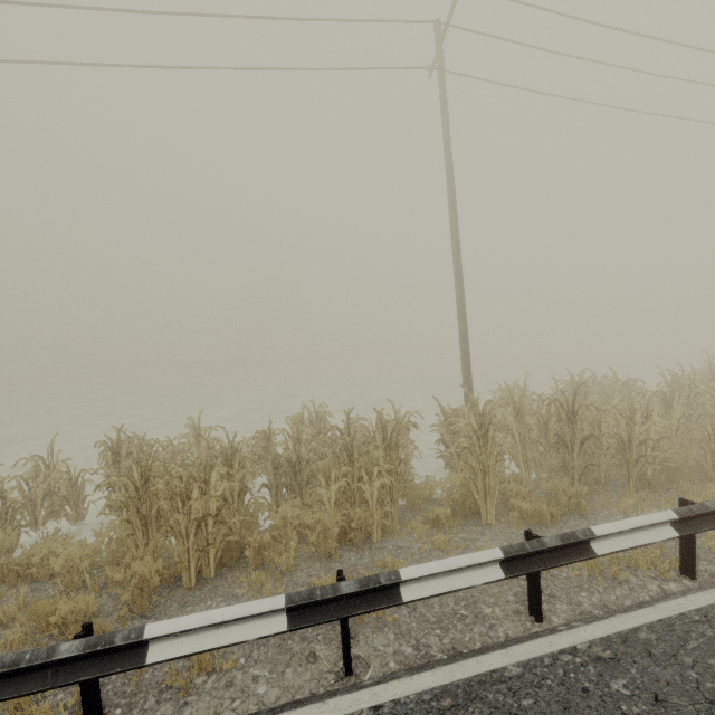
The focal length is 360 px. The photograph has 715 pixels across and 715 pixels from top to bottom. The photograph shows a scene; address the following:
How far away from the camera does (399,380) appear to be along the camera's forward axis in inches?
1201

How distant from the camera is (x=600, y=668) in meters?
2.97

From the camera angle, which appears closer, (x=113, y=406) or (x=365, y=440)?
(x=365, y=440)

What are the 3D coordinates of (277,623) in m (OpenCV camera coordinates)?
(-0.65, 2.16, 2.90)

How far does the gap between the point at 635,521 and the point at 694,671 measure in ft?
3.83

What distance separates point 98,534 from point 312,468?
3.41 metres

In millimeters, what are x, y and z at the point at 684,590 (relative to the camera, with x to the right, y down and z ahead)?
(3572, 2546, 3908)

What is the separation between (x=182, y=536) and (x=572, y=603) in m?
4.63

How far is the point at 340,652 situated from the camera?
137 inches

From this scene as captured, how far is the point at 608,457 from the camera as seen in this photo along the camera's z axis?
319 inches

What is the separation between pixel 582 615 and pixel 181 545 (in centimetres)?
471

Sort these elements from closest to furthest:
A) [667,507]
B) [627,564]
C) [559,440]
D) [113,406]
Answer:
[627,564]
[667,507]
[559,440]
[113,406]

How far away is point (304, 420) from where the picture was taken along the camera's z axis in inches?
381

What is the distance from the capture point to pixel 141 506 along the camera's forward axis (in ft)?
15.8

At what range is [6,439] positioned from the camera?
18203 millimetres

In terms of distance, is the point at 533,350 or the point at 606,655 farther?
the point at 533,350

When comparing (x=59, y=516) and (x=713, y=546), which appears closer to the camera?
(x=713, y=546)

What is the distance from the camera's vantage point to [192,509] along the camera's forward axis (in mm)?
4656

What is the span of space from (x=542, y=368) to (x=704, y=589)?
2957 centimetres

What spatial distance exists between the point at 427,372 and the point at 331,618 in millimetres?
33330

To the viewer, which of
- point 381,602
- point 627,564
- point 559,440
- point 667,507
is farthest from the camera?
point 559,440
